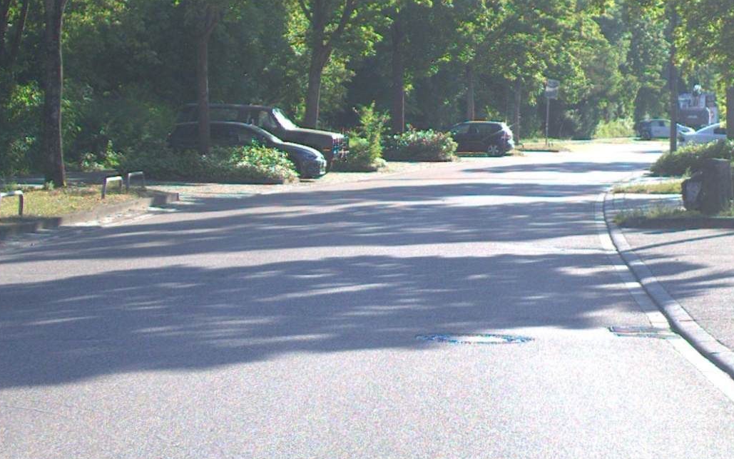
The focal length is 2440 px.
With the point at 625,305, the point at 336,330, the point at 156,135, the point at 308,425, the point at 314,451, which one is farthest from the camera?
the point at 156,135

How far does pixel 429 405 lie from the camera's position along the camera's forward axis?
526 inches

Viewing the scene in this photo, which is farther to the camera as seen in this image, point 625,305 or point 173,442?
point 625,305

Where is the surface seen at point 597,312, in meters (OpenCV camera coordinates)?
(1.97, 0.70, 20.85)

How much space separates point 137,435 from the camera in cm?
1198

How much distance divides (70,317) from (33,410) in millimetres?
6771

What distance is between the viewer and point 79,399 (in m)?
13.5

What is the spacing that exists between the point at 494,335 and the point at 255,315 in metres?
2.25

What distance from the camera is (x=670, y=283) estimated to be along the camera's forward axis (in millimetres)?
23965

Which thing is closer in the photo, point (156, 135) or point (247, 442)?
point (247, 442)

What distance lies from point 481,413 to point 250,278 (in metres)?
11.5

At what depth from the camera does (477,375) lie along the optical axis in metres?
15.2

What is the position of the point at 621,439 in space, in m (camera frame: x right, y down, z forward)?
(1.25, 1.02, 12.03)

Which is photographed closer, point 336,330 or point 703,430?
point 703,430

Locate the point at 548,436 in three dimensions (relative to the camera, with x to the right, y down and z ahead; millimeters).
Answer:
(901, 1022, 12161)

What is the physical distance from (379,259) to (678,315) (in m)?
6.92

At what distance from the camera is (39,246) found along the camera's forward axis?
3061cm

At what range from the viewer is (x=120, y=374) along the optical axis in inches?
582

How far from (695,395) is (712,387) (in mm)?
629

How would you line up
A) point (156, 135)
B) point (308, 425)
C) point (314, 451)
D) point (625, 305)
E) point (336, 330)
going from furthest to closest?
point (156, 135) → point (625, 305) → point (336, 330) → point (308, 425) → point (314, 451)

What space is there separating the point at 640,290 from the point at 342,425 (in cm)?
1109

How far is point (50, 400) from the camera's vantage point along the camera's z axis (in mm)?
13403

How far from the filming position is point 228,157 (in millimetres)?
60507
